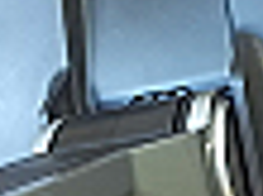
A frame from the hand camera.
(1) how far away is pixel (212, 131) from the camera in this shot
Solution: 33.2 cm
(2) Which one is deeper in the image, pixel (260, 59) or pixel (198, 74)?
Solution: pixel (198, 74)
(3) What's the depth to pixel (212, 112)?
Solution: 34.3 cm
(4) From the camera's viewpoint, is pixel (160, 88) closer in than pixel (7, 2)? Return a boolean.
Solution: true
